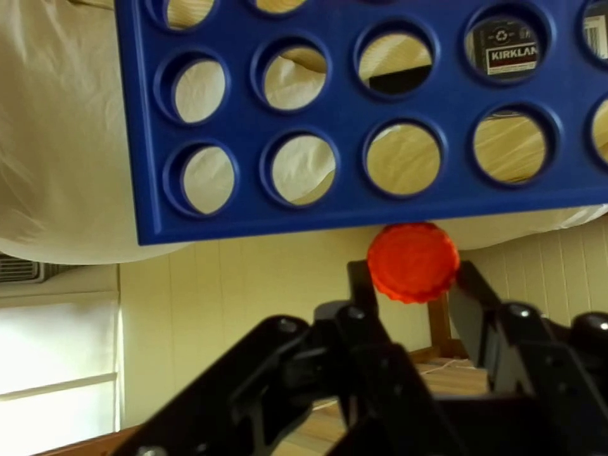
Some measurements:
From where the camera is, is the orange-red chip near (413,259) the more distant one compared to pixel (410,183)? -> no
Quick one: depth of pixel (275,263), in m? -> About 1.623 m.
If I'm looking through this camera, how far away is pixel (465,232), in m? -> Somewhere near 1.550 m.
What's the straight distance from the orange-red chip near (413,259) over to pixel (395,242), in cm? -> About 0.8 cm.
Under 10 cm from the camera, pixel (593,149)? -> no
